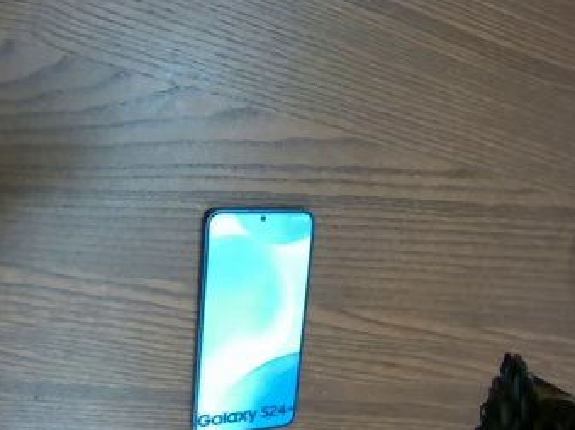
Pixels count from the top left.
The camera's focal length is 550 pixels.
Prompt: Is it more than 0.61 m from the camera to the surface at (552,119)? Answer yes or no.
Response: No.

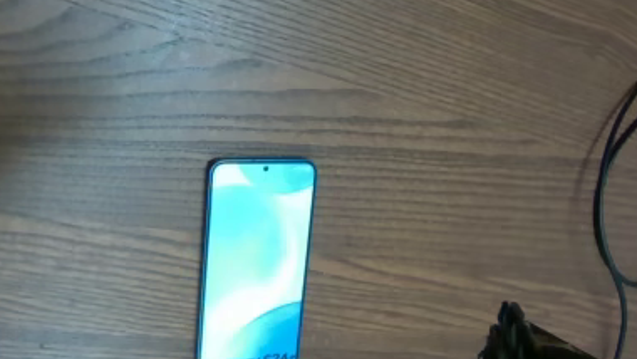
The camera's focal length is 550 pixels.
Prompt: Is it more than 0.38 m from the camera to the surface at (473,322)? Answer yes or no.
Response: Yes.

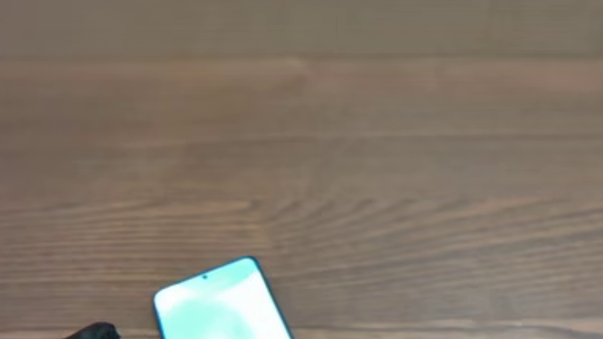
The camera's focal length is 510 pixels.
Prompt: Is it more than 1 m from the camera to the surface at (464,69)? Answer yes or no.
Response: No.

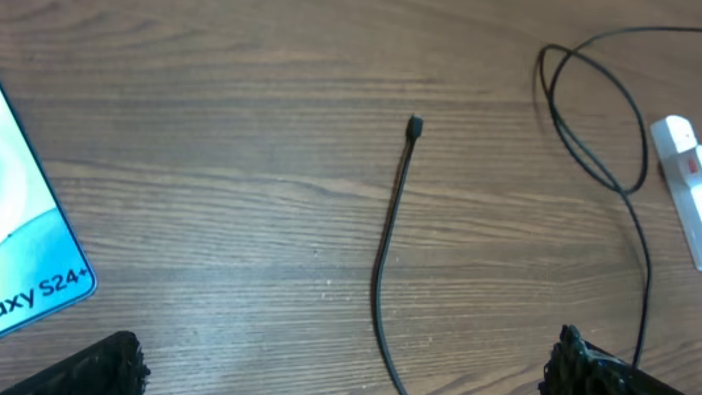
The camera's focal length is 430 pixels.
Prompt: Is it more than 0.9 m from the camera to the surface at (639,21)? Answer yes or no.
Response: No.

